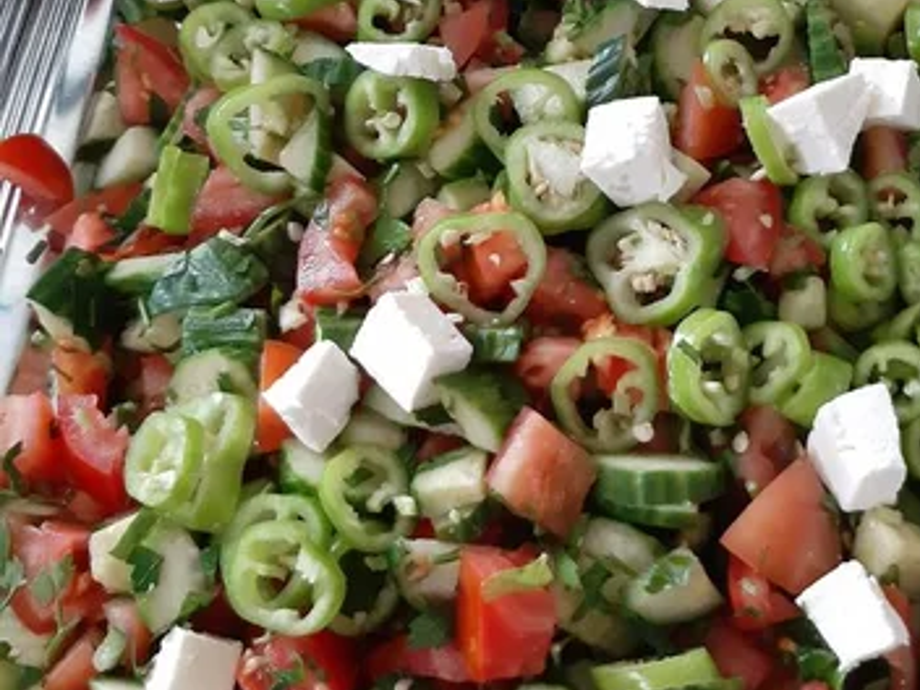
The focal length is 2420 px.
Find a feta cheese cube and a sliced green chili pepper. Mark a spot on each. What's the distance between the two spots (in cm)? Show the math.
Feta cheese cube: at (858, 448), depth ≈ 40.4 cm
Sliced green chili pepper: at (657, 262), depth ≈ 42.5 cm
Gap in the image plane ≈ 4.5 cm
Depth gap = 42.5 − 40.4 = 2.1 cm
Straight-line distance = √(gap in the image plane² + depth gap²) = √(4.5² + 2.1²) = 5.0 cm
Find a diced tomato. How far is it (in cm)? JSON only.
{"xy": [542, 474], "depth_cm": 40.0}
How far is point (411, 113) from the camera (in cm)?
44.6
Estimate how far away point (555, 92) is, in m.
0.445
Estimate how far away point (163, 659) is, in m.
0.392
